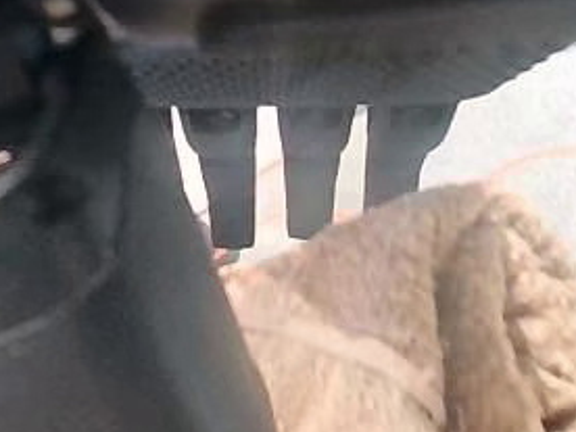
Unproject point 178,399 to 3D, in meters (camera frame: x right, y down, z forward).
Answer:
(-0.011, 0.019, 0.065)

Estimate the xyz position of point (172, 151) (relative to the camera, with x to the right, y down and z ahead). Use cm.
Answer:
(-1.3, -0.7, 7.0)

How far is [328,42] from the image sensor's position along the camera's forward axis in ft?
0.205

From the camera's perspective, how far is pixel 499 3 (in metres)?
0.056

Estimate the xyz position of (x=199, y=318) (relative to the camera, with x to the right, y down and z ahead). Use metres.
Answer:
(-0.010, 0.011, 0.068)

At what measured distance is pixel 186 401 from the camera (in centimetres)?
6.5

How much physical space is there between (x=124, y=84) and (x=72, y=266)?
0.061ft

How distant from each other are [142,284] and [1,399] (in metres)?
0.017

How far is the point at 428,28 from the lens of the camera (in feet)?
0.196

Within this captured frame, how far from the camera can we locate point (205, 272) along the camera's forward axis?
7.1cm

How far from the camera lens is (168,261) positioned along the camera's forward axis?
0.063 metres

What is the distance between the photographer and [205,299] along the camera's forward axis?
2.75 inches

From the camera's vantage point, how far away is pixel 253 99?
0.075m

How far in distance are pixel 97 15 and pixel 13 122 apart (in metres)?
0.012

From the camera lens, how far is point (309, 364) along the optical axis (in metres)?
0.141
